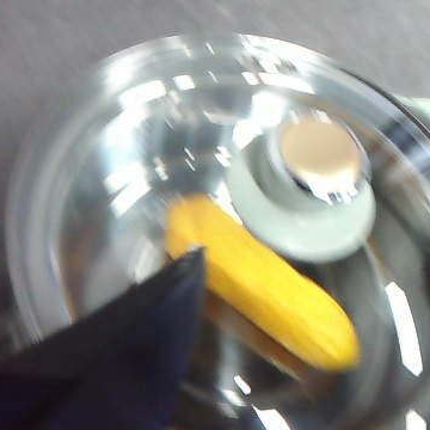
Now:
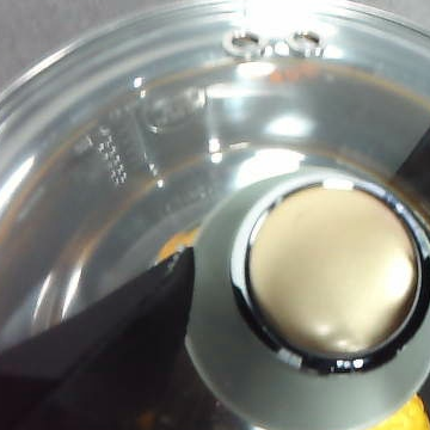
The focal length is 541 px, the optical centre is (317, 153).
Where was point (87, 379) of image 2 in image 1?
on the gripper
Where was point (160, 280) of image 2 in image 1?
on the gripper
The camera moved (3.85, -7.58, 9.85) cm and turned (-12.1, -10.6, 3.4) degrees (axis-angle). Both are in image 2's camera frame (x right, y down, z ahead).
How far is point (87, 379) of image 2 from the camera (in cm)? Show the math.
Match in image 1: it moves with the camera, so can't triangulate
Depth ~ 8.2 cm
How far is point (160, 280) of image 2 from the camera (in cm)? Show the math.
Match in image 1: it moves with the camera, so can't triangulate
Depth ~ 11.0 cm
